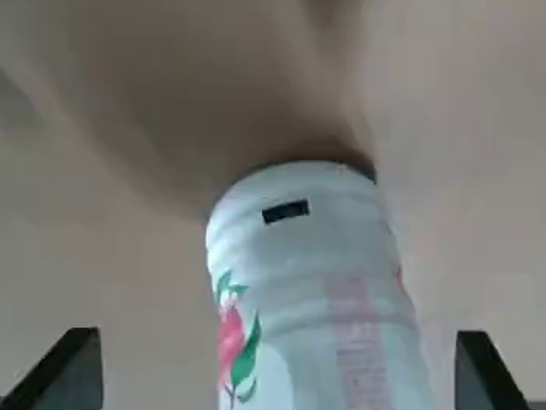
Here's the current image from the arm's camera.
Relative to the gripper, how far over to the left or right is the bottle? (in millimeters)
10 millimeters right

